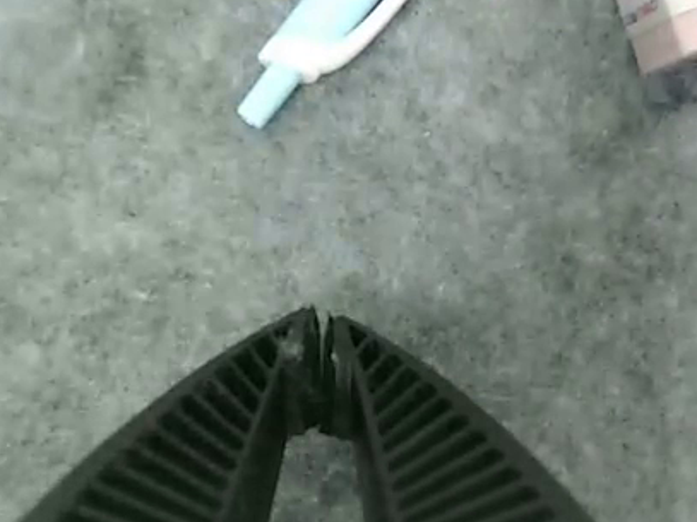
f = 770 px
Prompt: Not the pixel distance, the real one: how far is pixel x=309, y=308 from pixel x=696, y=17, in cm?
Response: Straight line: 8.6cm.

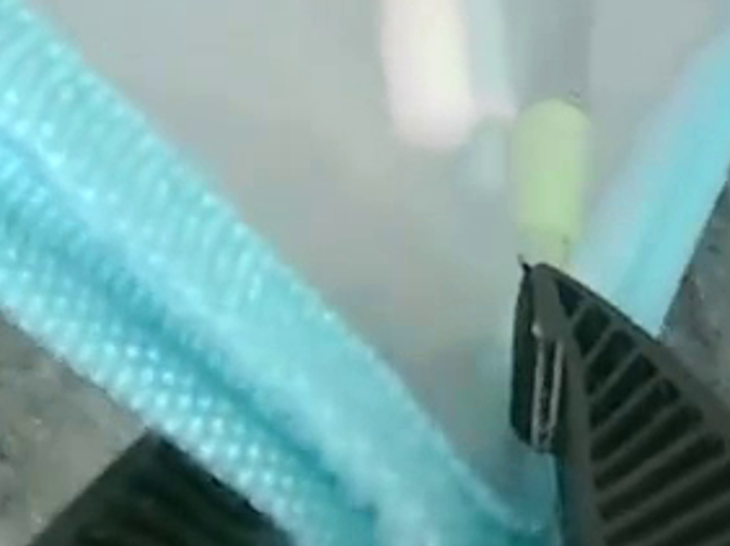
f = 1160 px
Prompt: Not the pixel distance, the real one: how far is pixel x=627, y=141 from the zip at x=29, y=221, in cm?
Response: Straight line: 13.6cm.

